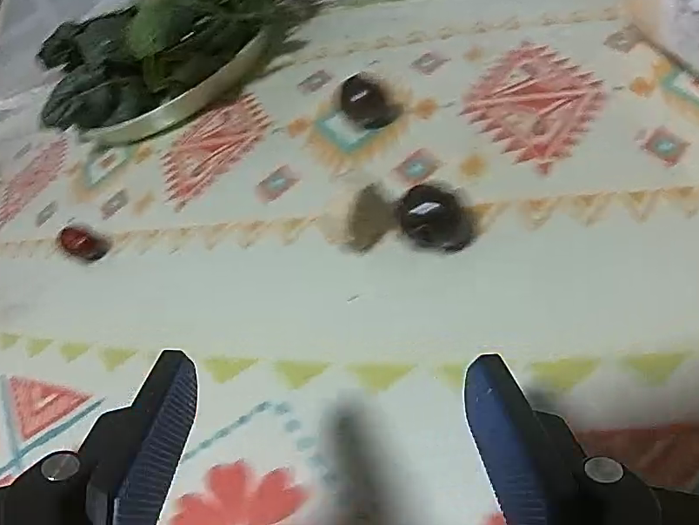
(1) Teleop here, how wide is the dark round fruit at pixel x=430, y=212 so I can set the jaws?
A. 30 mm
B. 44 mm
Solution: A
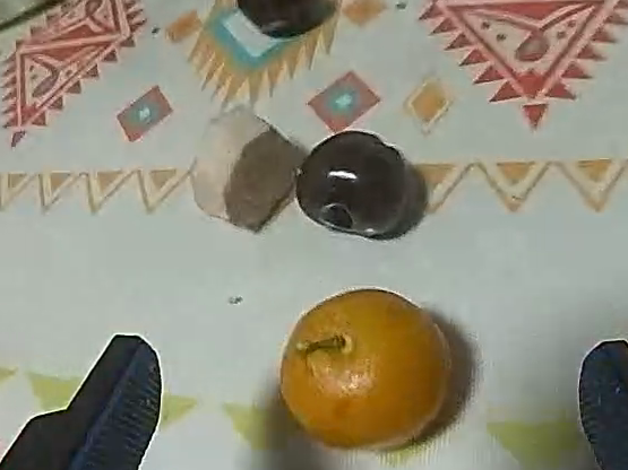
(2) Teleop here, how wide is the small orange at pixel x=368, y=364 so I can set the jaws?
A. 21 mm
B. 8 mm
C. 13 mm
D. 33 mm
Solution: D
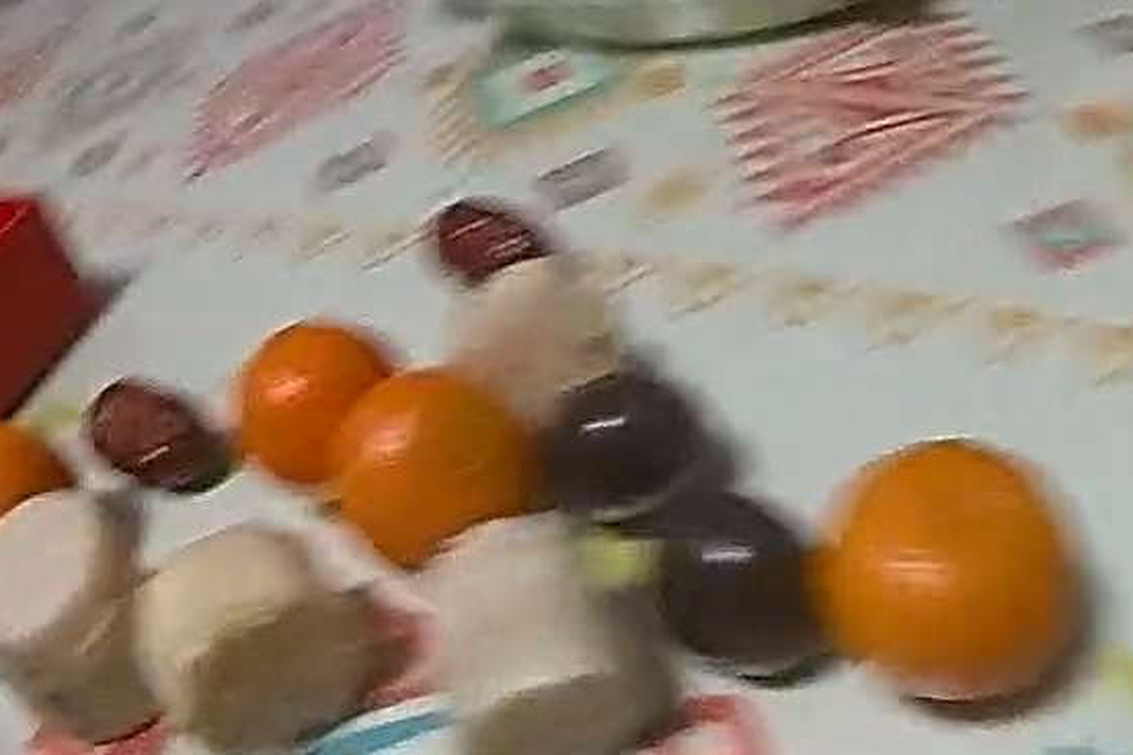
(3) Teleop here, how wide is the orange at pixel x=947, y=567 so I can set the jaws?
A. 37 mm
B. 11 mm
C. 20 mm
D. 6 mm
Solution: A
